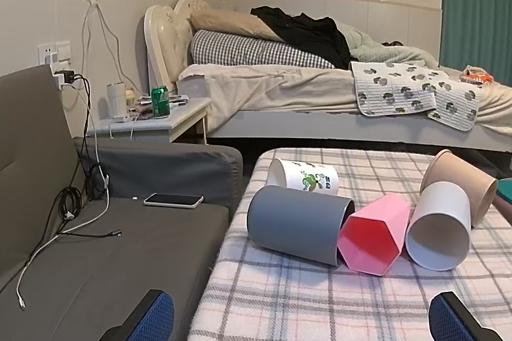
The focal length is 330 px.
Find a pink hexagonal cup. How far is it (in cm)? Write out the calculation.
Location: (375, 235)
Opposite edges: (343, 225), (404, 239)
Apparent size = sqrt((404 - 343)^2 + (239 - 225)^2) = 63 px
Real size: about 6.2 cm
Depth = focal length * real size / apparent size = 330 * 6.2 / 63 = 32.5 cm
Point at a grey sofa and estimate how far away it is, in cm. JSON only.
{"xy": [21, 221], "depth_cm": 57.1}
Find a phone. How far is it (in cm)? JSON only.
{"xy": [173, 200], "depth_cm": 85.9}
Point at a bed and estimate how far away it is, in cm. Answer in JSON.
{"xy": [339, 89], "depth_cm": 150.2}
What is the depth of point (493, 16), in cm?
246.5
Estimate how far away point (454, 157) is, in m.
0.413
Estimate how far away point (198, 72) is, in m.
1.499
